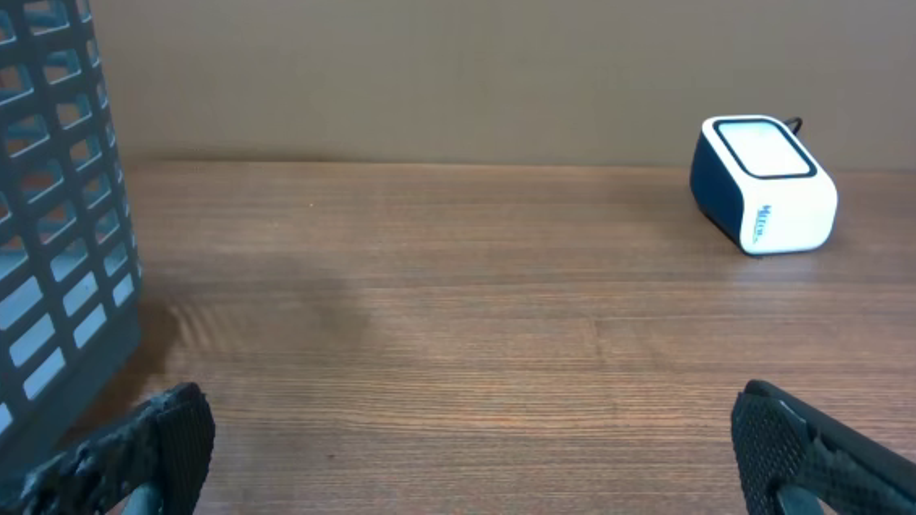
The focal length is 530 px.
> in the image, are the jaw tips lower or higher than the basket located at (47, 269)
Lower.
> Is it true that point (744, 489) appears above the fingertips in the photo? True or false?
False.
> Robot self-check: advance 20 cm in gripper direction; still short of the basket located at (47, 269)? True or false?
False.
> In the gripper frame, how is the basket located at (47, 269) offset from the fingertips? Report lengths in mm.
Left by 209 mm, then down by 59 mm, then forward by 147 mm.
